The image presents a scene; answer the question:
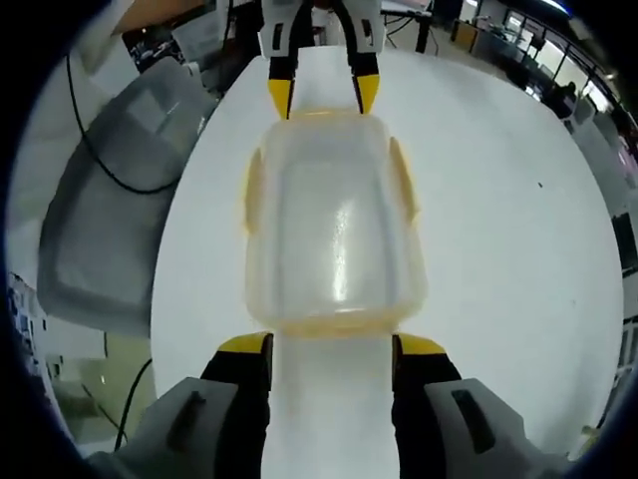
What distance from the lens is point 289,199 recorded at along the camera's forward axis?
0.712ft

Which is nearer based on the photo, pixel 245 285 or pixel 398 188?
pixel 245 285

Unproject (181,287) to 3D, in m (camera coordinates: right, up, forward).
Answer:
(-0.162, -0.051, 0.191)

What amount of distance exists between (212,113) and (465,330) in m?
0.515

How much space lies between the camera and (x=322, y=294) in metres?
0.182

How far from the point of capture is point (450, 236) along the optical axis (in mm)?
193

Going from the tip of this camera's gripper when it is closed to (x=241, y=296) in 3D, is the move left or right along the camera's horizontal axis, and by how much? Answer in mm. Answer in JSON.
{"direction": "left", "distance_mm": 93}

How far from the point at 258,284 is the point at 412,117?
30.8 centimetres

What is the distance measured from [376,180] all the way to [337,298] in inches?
5.13

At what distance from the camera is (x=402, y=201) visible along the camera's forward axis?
208 mm

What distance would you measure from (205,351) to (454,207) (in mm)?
307

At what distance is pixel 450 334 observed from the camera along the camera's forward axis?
160mm

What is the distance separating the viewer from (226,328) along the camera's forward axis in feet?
0.574

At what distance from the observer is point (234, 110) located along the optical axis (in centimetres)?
29.6

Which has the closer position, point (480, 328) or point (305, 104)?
point (480, 328)

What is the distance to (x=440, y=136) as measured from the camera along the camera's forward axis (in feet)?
0.802

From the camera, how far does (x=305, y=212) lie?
0.689 feet

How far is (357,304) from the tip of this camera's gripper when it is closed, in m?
0.052

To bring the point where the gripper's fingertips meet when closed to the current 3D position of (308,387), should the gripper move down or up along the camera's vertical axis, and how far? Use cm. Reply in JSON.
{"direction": "down", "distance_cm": 7.3}

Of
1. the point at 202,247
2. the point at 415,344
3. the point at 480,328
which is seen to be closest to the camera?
the point at 415,344

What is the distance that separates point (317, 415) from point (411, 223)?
0.679 feet

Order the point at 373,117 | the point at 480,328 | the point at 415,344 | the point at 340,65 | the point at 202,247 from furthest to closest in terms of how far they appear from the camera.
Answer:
the point at 340,65, the point at 373,117, the point at 202,247, the point at 480,328, the point at 415,344

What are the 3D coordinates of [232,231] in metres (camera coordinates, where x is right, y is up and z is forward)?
(-0.101, 0.012, 0.210)

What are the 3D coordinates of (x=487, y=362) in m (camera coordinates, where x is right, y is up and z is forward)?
(0.166, -0.125, 0.143)

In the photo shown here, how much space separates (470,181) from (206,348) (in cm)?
35.9

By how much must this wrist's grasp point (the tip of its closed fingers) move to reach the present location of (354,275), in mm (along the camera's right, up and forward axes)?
(13, 25, 58)

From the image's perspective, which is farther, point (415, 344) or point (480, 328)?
point (480, 328)
